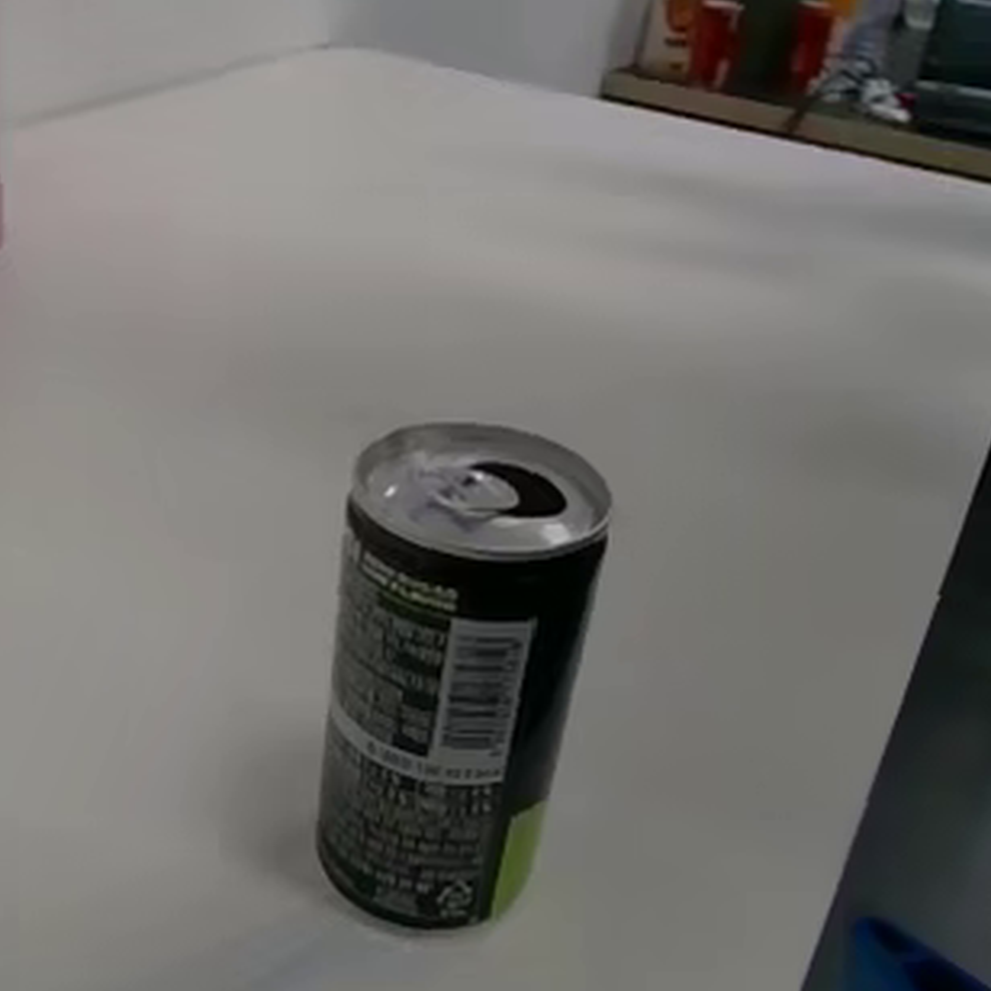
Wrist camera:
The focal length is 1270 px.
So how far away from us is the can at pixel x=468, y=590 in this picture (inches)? Close to 9.3 inches.
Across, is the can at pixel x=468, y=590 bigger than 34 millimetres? yes
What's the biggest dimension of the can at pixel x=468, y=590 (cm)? 11.3 centimetres or so.
